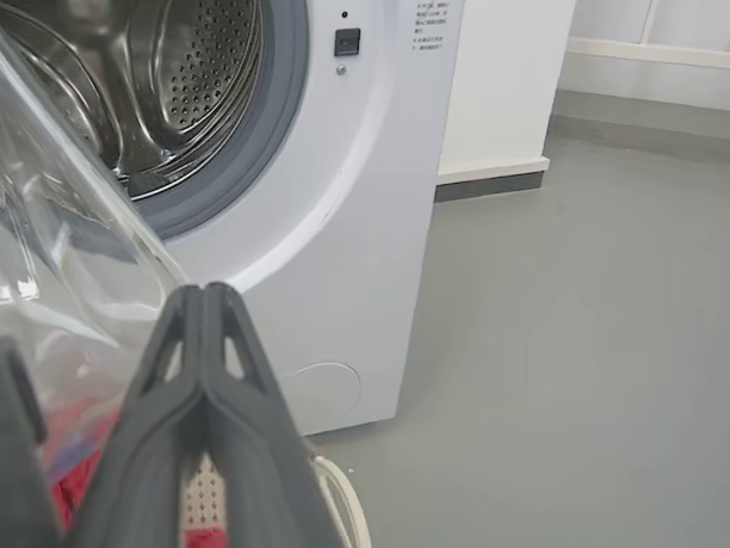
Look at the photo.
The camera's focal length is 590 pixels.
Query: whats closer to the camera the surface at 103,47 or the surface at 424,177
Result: surface at 424,177
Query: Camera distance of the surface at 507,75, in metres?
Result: 1.274
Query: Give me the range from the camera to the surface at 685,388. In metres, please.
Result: 0.911
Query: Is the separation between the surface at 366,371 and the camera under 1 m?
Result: yes
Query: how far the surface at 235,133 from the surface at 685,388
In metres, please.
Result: 0.729
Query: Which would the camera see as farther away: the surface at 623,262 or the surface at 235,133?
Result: surface at 623,262
